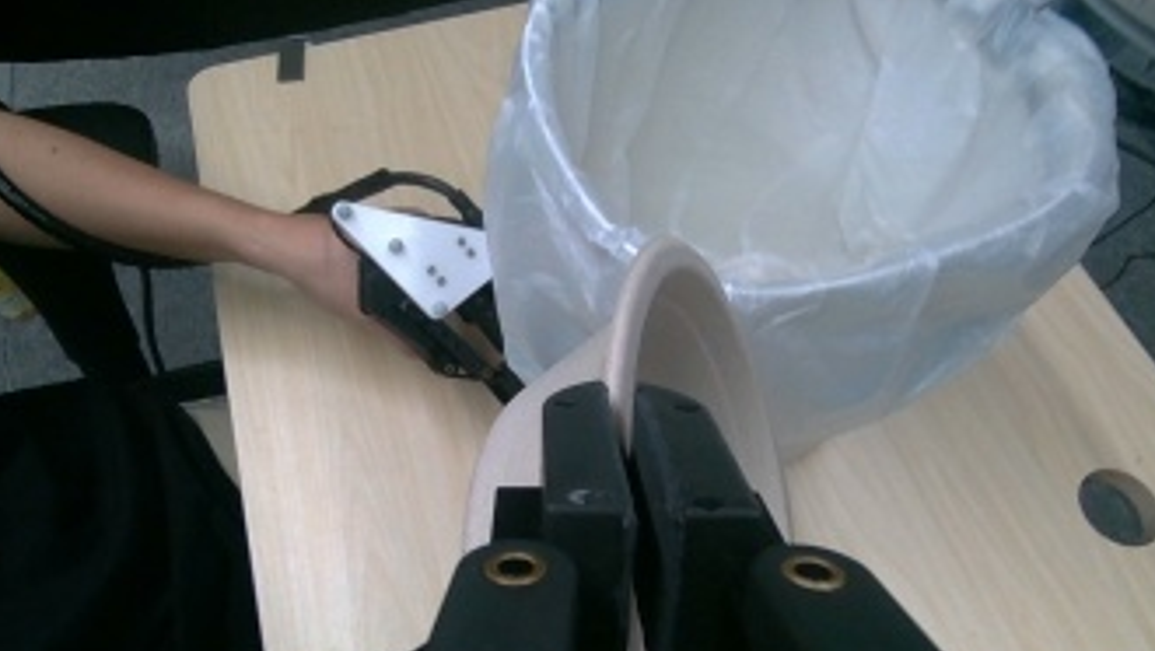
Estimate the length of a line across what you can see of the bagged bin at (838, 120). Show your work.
Real size ≈ 22.6 cm
Edge pixels: (488, 213), (1107, 213)
Size in pixels = 1107 − 488 = 619 px
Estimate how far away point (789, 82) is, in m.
0.41
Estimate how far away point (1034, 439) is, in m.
0.48
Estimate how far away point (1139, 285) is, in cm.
135.2
